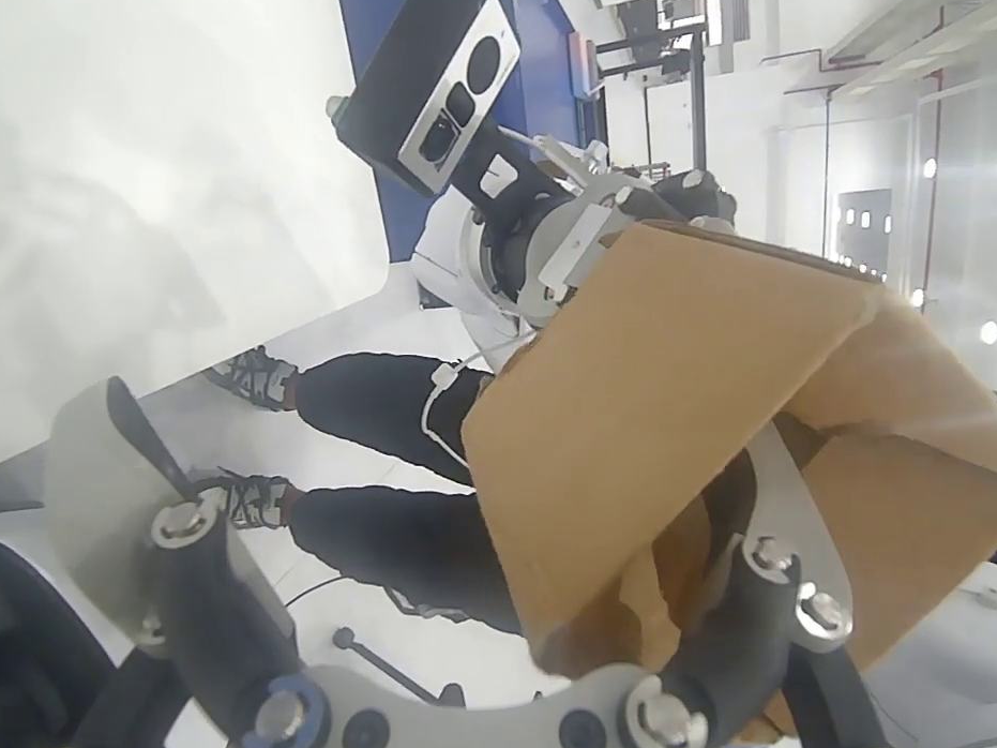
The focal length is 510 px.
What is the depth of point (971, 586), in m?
0.31
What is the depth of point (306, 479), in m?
1.45
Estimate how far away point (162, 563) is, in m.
0.07
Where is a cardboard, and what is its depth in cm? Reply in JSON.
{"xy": [690, 339], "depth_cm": 10.3}
